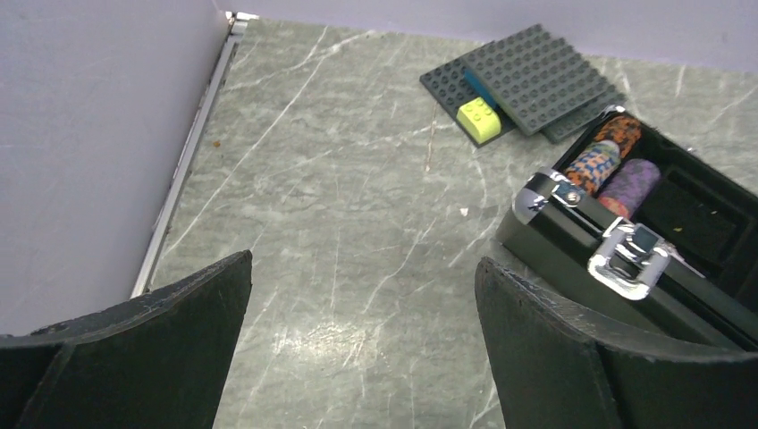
> What's the remaining forward stroke to the case at <659, 268>?
Approx. 12 millimetres.
> What's the along-axis gap between the gripper tips and the purple tube?
201 millimetres from the fingertips.
> Does the TCP fall short of the yellow-green brick after 400 millimetres along its heading?
no
> The yellow-green brick left of the gripper?
no
> The case at <659, 268>, relative to the gripper: left side or right side?
Right!
